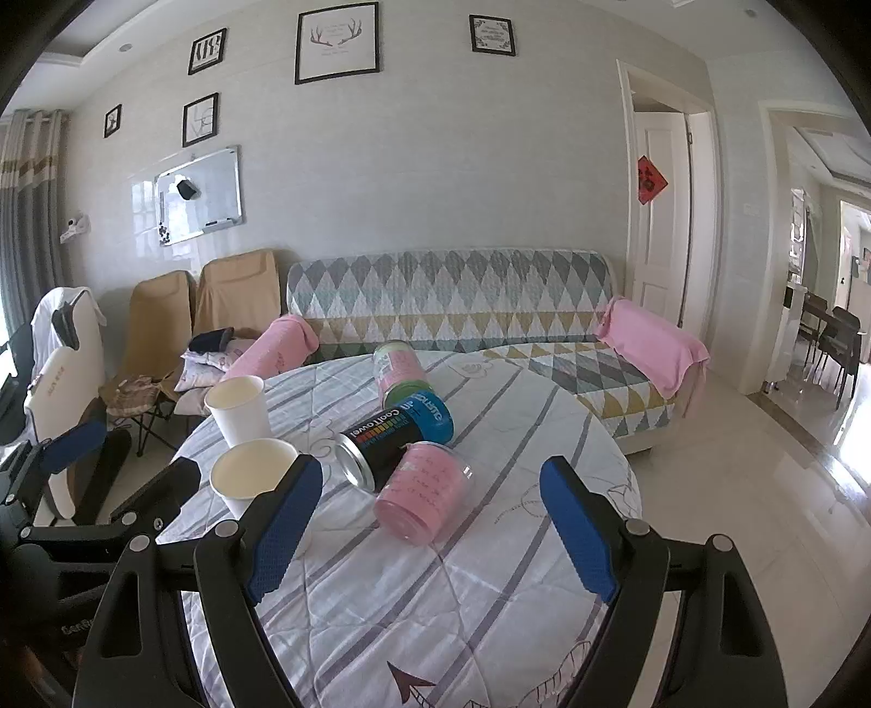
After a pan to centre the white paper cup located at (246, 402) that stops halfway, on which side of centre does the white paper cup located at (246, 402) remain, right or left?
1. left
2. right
1
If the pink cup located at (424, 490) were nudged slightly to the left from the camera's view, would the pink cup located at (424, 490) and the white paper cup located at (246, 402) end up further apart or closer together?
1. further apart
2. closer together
2
